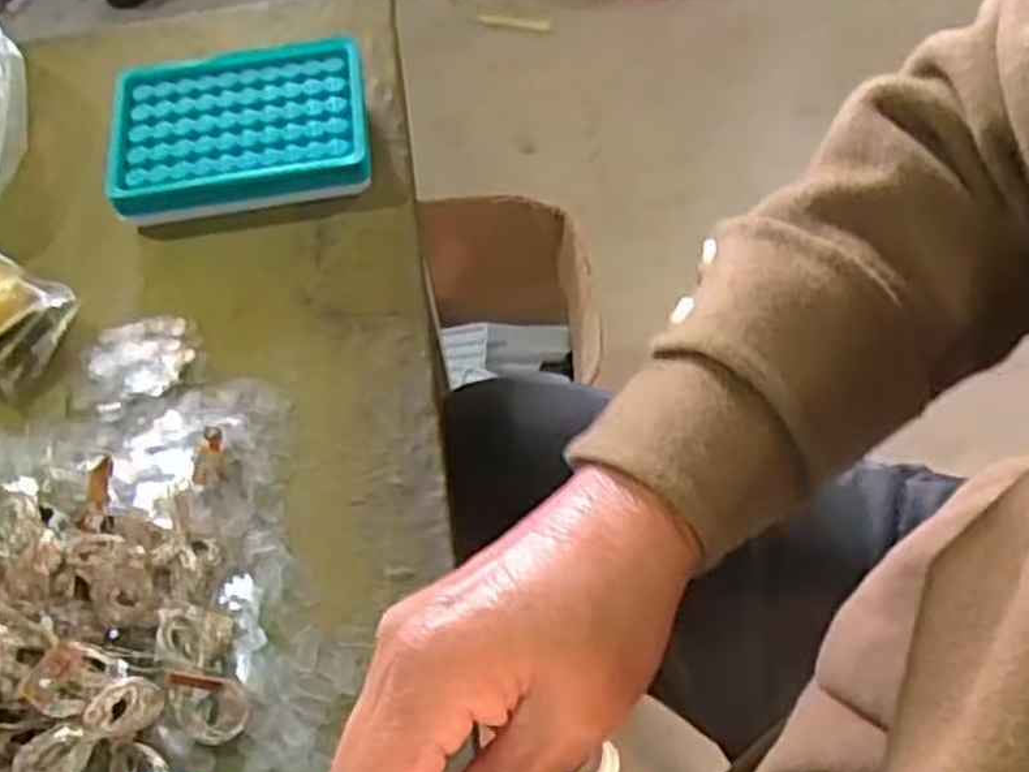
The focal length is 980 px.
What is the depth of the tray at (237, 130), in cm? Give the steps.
Edges: (106, 157), (368, 117)
True size ≈ 13.9 cm
Apparent size = √((368 − 106)² + (157 − 117)²) = 265 px
Distance from the camera = focal length × true size ÷ apparent size = 980 × 13.9 ÷ 265 = 51.4 cm
